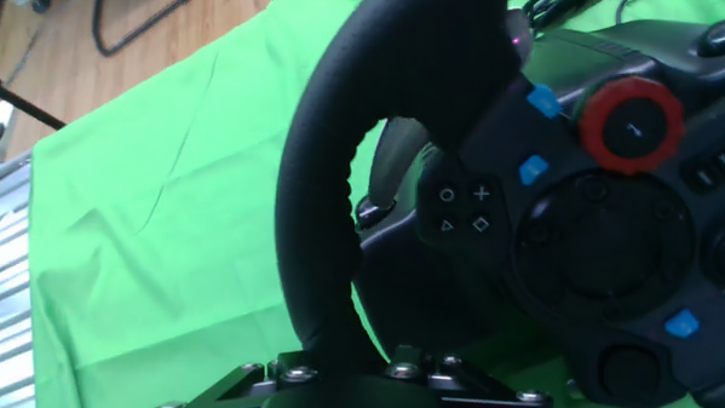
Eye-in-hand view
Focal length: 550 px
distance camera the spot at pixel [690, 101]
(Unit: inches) roughly 8.4 inches
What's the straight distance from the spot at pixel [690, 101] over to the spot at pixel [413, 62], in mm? roughly 111 millimetres
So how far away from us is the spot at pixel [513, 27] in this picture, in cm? roughly 19.9 centimetres
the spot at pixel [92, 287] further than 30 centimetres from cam yes
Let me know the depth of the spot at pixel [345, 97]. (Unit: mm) roughly 201 millimetres
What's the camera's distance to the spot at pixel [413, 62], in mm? roughly 195 millimetres
